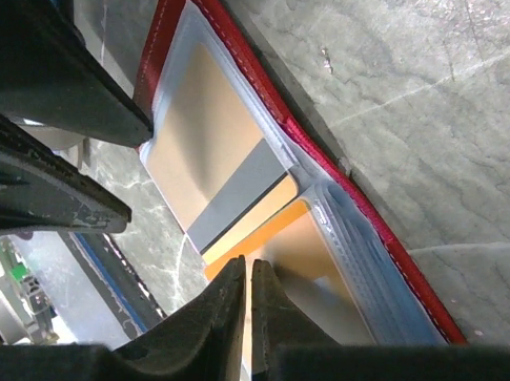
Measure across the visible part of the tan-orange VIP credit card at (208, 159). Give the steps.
Real span ≈ 5.6 cm
Edges: (170, 101), (255, 228)
Apparent span = sqrt((255 - 170)^2 + (228 - 101)^2) = 153 px
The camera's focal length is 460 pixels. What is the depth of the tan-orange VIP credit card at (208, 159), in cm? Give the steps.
Distance from the camera = focal length * real span / apparent span = 460 * 5.6 / 153 = 16.8 cm
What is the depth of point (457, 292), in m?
0.117
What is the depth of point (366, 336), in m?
0.132
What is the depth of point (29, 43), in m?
0.150
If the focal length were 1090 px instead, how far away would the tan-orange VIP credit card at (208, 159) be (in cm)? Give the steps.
Distance from the camera = focal length * real span / apparent span = 1090 * 5.6 / 153 = 39.9 cm
